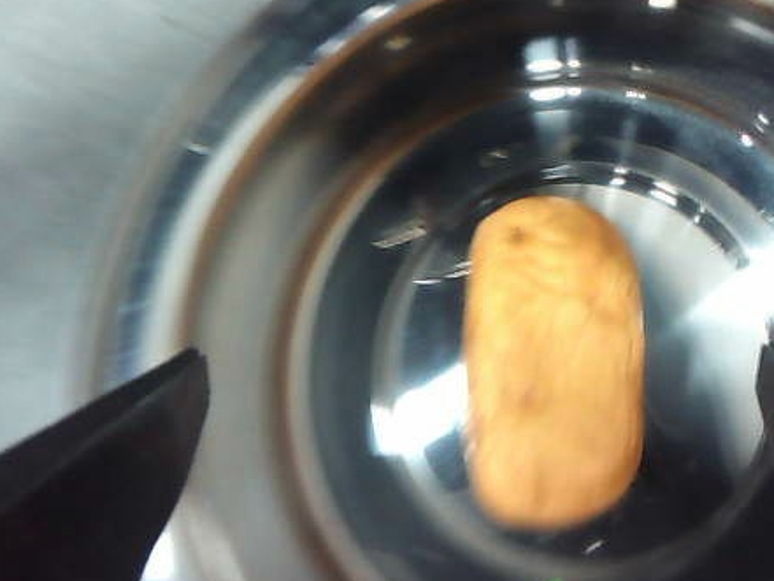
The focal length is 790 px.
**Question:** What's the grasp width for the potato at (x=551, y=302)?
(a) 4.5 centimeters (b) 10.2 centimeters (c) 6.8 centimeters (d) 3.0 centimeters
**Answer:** a

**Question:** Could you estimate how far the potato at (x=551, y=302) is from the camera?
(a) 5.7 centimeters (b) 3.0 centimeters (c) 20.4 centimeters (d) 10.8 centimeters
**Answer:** c

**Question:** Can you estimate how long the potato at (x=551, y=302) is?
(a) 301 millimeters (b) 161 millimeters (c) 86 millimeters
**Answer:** c

